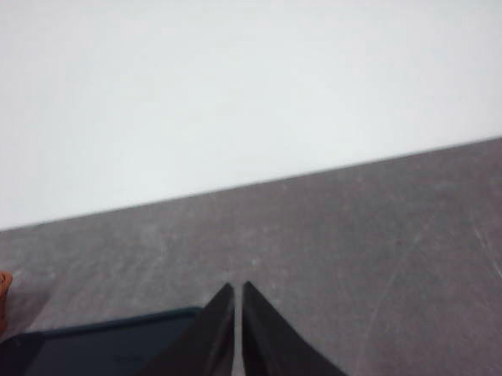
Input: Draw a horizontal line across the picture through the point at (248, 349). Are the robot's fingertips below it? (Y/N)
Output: N
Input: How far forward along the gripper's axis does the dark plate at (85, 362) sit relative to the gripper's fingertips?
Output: ~22.5 centimeters
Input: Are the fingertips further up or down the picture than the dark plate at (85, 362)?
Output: up
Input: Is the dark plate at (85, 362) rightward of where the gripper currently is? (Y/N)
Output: N
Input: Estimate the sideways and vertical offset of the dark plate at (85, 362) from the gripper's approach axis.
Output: 16.4 centimeters left / 24.1 centimeters down
